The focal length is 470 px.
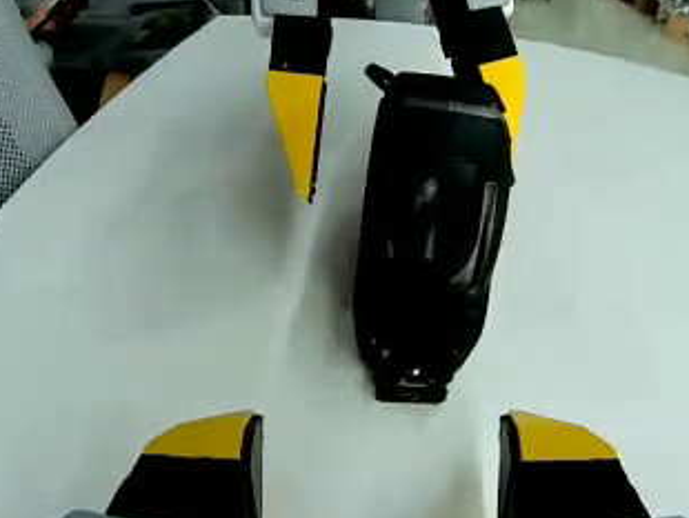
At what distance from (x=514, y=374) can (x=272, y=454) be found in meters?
0.096

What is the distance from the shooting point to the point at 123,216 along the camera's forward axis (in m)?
0.232

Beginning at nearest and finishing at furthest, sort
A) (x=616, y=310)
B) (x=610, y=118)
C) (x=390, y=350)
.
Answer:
(x=390, y=350) → (x=616, y=310) → (x=610, y=118)

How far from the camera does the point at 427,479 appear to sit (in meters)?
0.143

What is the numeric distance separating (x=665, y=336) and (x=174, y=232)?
0.243 m

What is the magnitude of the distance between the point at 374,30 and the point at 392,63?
0.099 m

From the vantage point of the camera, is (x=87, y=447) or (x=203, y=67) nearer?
(x=87, y=447)

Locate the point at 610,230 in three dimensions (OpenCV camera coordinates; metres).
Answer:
(0.149, -0.012, 0.234)

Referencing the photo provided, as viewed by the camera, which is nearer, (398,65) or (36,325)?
(36,325)

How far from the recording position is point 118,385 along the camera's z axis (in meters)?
0.161

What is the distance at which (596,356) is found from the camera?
17.6 centimetres

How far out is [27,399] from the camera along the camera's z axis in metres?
0.149

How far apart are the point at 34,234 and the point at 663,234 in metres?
0.357

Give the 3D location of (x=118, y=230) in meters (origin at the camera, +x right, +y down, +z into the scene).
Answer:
(-0.117, -0.011, 0.225)

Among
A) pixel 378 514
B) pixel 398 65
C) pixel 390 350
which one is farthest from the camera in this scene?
pixel 398 65

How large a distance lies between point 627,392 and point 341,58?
361 mm

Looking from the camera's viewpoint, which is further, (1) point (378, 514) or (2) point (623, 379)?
(2) point (623, 379)

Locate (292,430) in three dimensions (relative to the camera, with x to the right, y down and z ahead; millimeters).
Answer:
(-18, 60, 155)

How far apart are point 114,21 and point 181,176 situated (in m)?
1.541

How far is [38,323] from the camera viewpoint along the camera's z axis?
0.578 ft

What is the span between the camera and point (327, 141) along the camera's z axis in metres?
0.293

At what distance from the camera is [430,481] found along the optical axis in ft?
0.466

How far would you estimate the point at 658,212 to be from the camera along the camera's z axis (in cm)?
24.6
